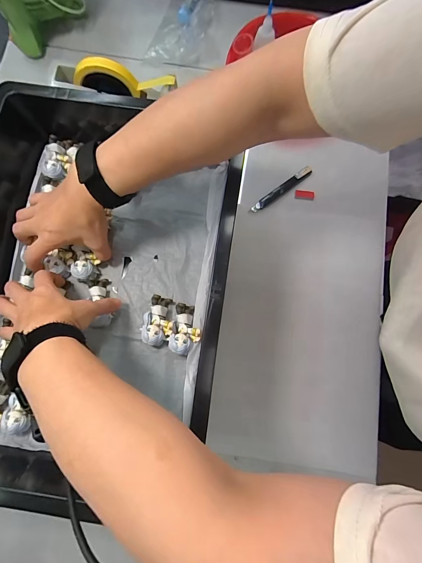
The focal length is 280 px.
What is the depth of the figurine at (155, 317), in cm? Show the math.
Edges: (164, 297), (152, 346)
True size across the view ≈ 6.5 cm
Apparent size = √((164 − 152)² + (346 − 297)²) = 50 px
Depth = focal length × true size / apparent size = 280 × 6.5 / 50 = 36.4 cm
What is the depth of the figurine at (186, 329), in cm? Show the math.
Edges: (191, 306), (180, 355)
True size across the view ≈ 6.4 cm
Apparent size = √((191 − 180)² + (355 − 306)²) = 50 px
Depth = focal length × true size / apparent size = 280 × 6.4 / 50 = 35.8 cm
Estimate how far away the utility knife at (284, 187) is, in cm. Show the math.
Edges: (251, 212), (311, 169)
True size across the view ≈ 13.2 cm
Apparent size = √((311 − 251)² + (212 − 169)²) = 74 px
Depth = focal length × true size / apparent size = 280 × 13.2 / 74 = 49.9 cm
